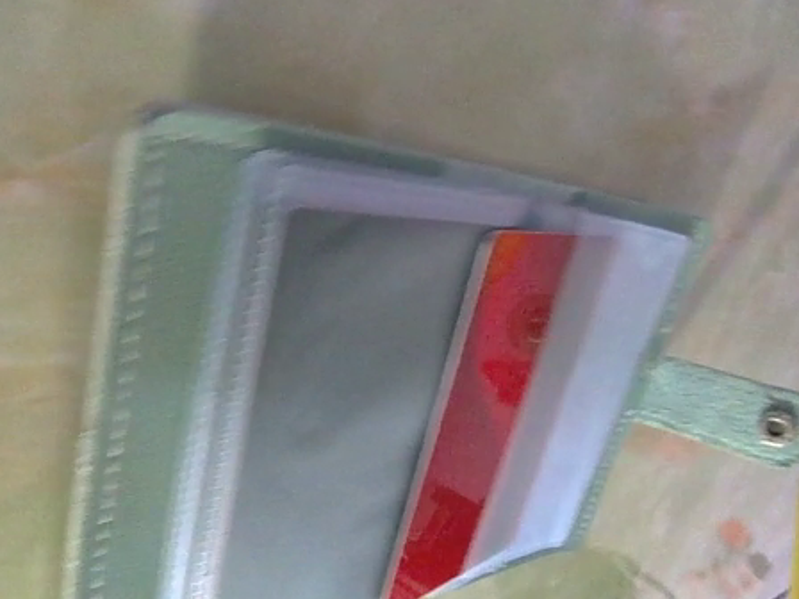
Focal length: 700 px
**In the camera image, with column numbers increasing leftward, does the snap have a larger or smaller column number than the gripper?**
smaller

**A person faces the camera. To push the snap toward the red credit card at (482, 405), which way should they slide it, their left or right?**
right

